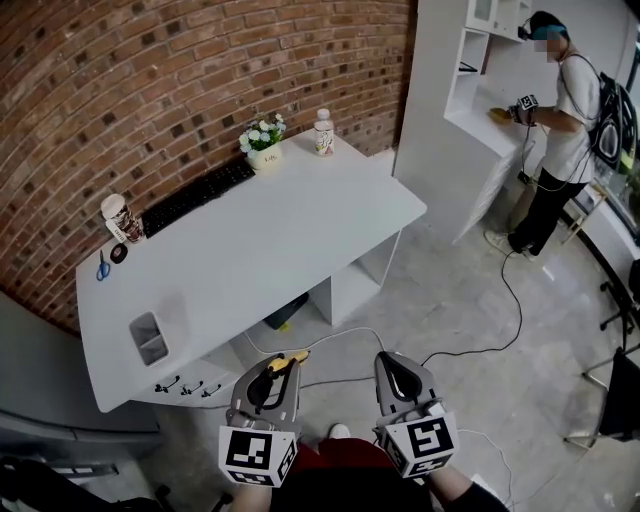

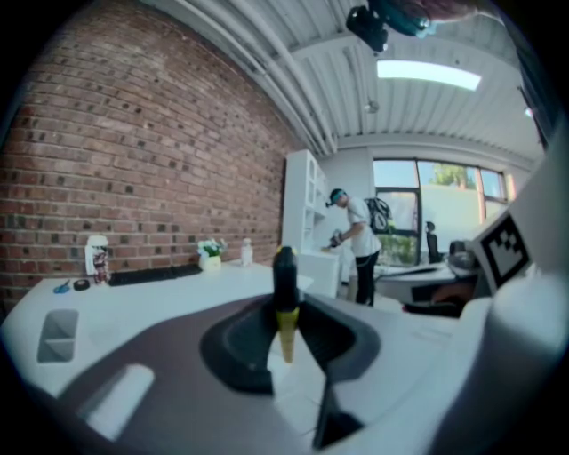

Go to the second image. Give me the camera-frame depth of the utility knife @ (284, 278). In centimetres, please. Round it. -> 7 centimeters
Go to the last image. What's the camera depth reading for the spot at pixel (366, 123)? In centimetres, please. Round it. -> 174 centimeters
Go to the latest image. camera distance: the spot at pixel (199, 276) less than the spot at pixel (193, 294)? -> No
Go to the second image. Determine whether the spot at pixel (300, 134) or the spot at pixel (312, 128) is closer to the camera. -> The spot at pixel (312, 128)
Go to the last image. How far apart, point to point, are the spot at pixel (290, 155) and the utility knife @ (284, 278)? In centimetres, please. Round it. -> 160 centimeters
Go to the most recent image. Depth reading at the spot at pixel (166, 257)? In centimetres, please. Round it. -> 56 centimeters
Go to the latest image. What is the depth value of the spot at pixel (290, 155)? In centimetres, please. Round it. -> 143 centimeters
